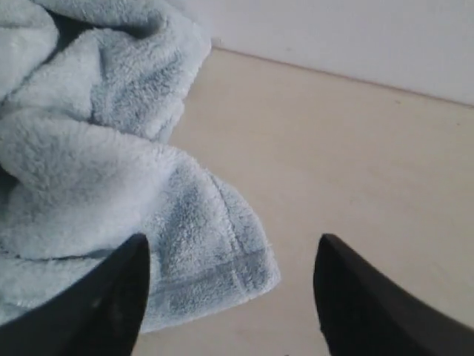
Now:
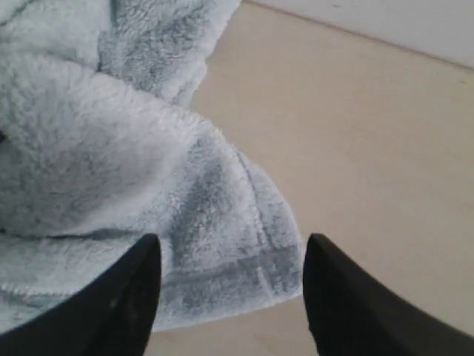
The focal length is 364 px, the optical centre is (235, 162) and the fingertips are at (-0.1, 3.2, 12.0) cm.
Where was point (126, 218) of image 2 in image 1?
[118, 238]
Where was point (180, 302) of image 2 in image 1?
[168, 306]
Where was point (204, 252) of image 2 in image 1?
[187, 262]
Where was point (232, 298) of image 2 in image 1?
[211, 298]
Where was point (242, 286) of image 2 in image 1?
[219, 287]
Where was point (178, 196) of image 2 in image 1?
[163, 217]
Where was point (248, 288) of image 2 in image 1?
[224, 289]
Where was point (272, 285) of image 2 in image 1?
[245, 284]
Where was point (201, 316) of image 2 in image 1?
[185, 316]
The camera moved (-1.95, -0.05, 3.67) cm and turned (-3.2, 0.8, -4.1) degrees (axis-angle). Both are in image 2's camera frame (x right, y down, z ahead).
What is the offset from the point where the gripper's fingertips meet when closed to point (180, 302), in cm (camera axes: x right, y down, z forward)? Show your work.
Match in image 1: (168, 306)
Lens distortion: small
With the camera's turn undone = (168, 306) rotated by (3.2, -0.8, 4.1) degrees = (155, 278)
Shift in x = 155 − 180 = -25 px
Pixels from centre = 155 − 235 = -80 px
Depth = (focal length × move right − pixels from centre × move ahead) ÷ shift = (364 × (-1.95) − (-80) × 3.67) ÷ (-25) = (-709.8 − (-293.6)) ÷ (-25) = -416.2 ÷ (-25) = 16.6 cm
Right of the camera = (x − centre x) × depth ÷ focal length = (180 − 235) × 16.6 ÷ 364 = -2.5 cm
Down from the camera = (y − centre y) × depth ÷ focal length = (302 − 162) × 16.6 ÷ 364 = 6.4 cm
Offset = (right, down, depth) − fingertips = (-2.5, 6.4, 16.6) − (-0.1, 3.2, 12.0) = (-2.4, 3.2, 4.6) cm
Between the fingers? no
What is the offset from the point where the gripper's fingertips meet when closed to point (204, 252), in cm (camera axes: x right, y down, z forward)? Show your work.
Match in image 1: (187, 262)
Lens distortion: small
With the camera's turn undone = (187, 262) rotated by (3.2, -0.8, 4.1) degrees = (176, 237)
Shift in x = 176 − 204 = -28 px
Pixels from centre = 176 − 235 = -59 px
Depth = (focal length × move right − pixels from centre × move ahead) ÷ shift = (364 × (-1.95) − (-59) × 3.67) ÷ (-28) = (-709.8 − (-216.53)) ÷ (-28) = -493.27 ÷ (-28) = 17.6 cm
Right of the camera = (x − centre x) × depth ÷ focal length = (204 − 235) × 17.6 ÷ 364 = -1.5 cm
Down from the camera = (y − centre y) × depth ÷ focal length = (252 − 162) × 17.6 ÷ 364 = 4.4 cm
Offset = (right, down, depth) − fingertips = (-1.5, 4.4, 17.6) − (-0.1, 3.2, 12.0) = (-1.4, 1.2, 5.6) cm
Between the fingers? no
